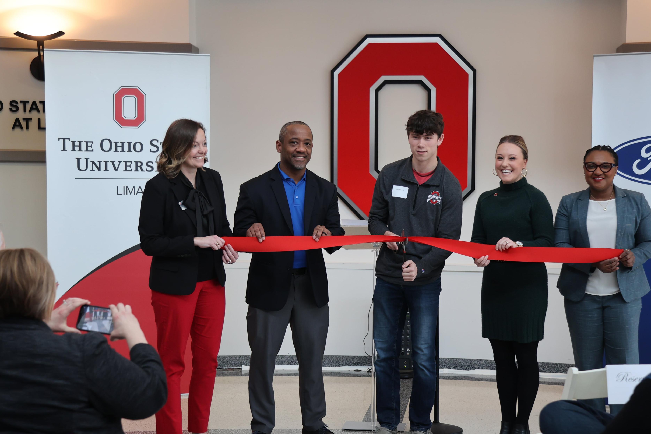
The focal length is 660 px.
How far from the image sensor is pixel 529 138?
5703mm

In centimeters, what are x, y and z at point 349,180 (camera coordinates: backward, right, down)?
(-589, 22, -32)

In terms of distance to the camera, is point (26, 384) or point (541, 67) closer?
point (26, 384)

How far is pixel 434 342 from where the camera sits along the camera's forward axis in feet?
12.5

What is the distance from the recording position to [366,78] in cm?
582

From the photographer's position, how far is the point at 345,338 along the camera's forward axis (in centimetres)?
587

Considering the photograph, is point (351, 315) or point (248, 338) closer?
point (248, 338)

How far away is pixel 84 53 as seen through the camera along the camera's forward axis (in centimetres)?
510

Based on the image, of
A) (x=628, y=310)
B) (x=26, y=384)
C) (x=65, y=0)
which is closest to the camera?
(x=26, y=384)

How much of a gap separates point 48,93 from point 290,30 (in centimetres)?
210

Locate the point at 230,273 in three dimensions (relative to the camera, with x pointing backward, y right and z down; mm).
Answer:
(-5884, -839, 505)

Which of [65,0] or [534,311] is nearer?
[534,311]

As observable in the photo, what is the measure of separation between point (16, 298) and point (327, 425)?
2871 mm

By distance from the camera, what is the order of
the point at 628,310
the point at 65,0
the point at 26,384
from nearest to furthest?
the point at 26,384
the point at 628,310
the point at 65,0

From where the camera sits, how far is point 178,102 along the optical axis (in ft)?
16.7

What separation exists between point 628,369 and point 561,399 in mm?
241

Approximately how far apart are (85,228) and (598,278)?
12.0 feet

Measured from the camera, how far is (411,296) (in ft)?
12.4

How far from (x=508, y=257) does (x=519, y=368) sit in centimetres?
67

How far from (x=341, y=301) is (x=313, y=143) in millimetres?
1470

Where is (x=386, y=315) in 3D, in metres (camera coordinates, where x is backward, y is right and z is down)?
(-3.83, 0.36, 0.58)

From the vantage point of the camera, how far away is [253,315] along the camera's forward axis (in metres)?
3.79

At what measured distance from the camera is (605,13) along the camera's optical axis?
5.51 meters
